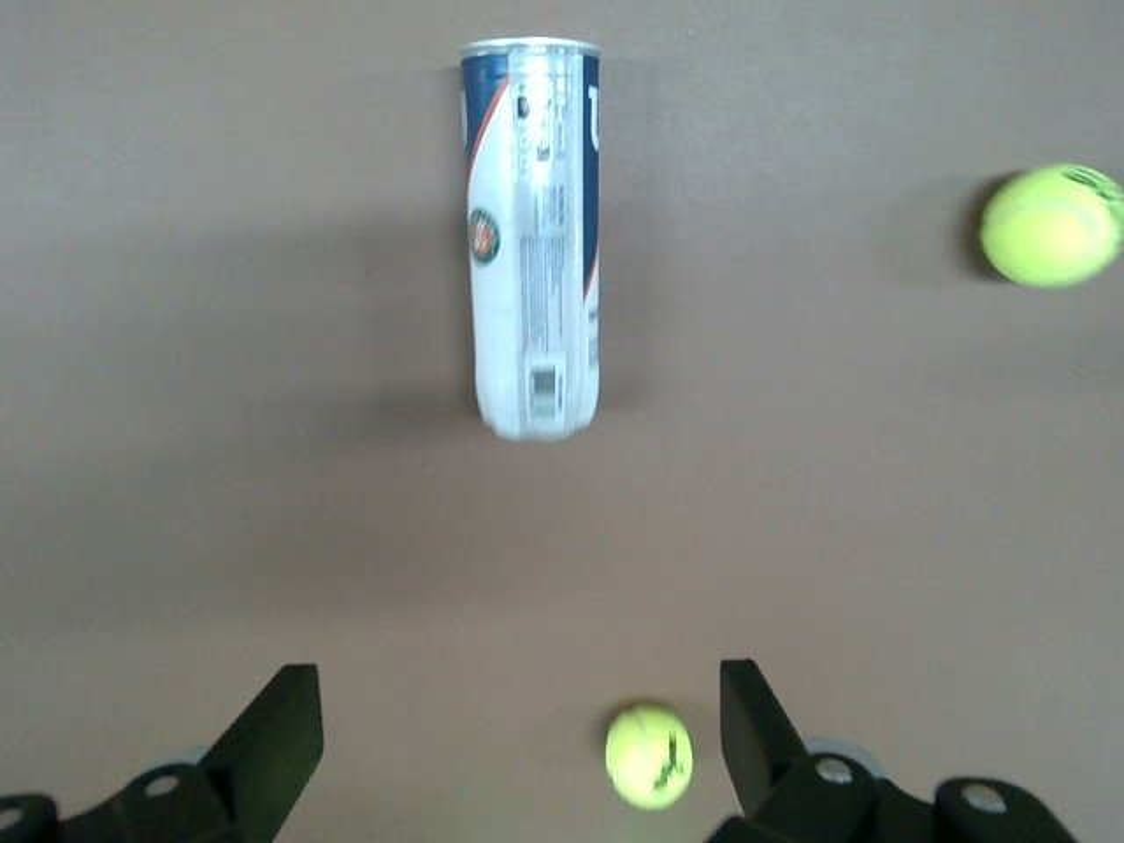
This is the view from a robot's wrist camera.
> How wide does the can at x=534, y=239 measure? [inches]
2.8 in.
> What is the longest measurement of the can at x=534, y=239? [inches]
8.2 in.
> Give me the range from the camera to the can at x=534, y=239. [inches]
14.0 in.
